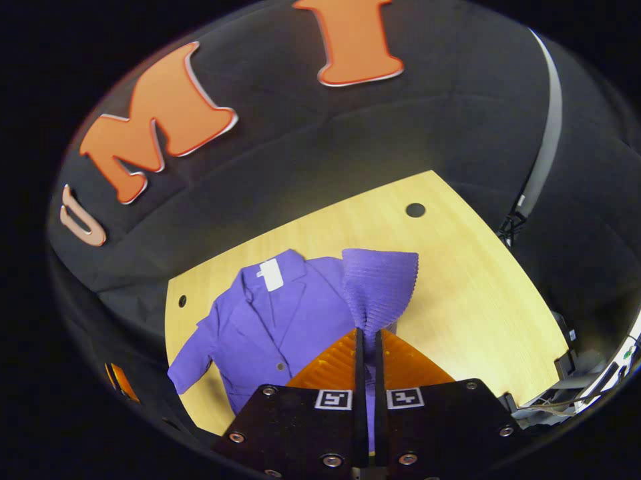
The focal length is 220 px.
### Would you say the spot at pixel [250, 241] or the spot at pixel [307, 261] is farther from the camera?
The spot at pixel [250, 241]

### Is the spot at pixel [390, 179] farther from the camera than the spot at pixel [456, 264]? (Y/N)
Y

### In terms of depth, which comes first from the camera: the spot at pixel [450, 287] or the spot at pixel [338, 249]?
The spot at pixel [450, 287]

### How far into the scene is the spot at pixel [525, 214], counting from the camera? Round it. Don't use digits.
Sixty centimetres

